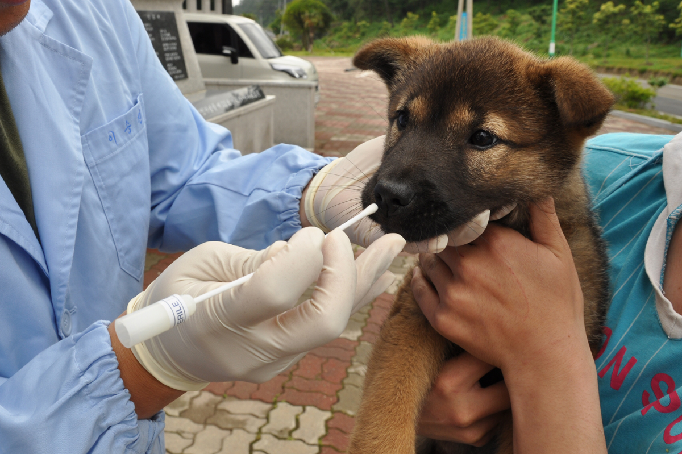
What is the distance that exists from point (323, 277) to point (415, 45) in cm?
168

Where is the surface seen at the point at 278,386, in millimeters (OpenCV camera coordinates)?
(-566, 1453, 4406)

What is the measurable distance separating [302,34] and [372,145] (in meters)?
74.1

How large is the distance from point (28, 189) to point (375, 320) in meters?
4.30

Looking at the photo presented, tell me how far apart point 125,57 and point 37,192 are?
79cm

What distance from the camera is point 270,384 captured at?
4.41 m

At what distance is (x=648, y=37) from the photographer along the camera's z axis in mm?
33094

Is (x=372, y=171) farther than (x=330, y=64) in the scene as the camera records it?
No

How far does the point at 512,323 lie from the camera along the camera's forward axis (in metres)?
1.69

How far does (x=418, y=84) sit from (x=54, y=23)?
1455mm

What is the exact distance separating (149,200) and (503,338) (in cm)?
152

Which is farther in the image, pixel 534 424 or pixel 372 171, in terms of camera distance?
pixel 372 171

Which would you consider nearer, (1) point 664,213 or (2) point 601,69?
(1) point 664,213

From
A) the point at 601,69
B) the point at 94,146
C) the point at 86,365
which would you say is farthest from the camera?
the point at 601,69

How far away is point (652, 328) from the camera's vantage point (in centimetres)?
151

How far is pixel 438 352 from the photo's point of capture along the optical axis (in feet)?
6.97

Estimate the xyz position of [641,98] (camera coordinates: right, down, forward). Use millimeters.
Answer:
(10875, -4651, 17531)

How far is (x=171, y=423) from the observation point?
155 inches

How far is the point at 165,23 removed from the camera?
688 cm

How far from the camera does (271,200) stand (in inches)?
89.0

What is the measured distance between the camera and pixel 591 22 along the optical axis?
126 feet

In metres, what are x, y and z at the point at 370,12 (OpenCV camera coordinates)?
(3.77, -27.06, 61.16)

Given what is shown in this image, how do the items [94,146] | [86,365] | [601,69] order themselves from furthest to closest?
[601,69] → [94,146] → [86,365]
